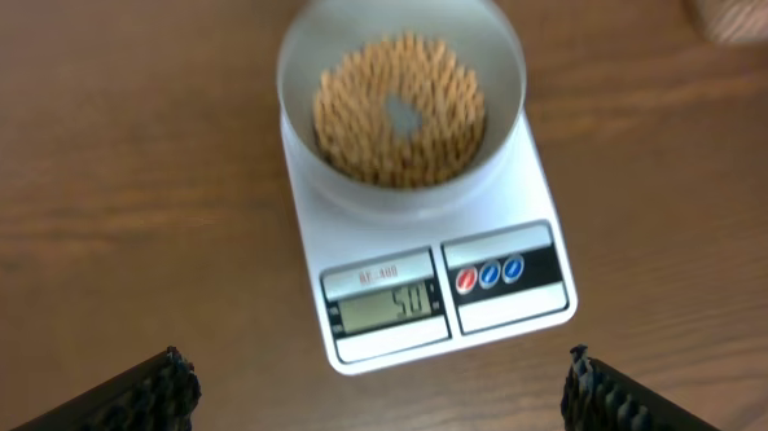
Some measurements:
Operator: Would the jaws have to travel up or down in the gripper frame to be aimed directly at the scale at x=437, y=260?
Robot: down
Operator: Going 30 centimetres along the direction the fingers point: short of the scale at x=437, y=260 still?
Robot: No.
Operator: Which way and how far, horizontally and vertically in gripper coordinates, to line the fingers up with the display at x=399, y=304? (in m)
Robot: right by 0.009, then down by 0.074
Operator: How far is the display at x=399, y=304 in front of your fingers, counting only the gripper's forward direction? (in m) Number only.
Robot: 0.133
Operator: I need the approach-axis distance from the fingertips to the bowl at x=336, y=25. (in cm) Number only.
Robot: 17.5
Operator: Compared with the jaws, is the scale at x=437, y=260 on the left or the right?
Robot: right
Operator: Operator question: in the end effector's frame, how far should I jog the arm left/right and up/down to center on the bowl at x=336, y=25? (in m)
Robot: left by 0.025, then up by 0.074
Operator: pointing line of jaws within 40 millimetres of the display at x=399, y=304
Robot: No.
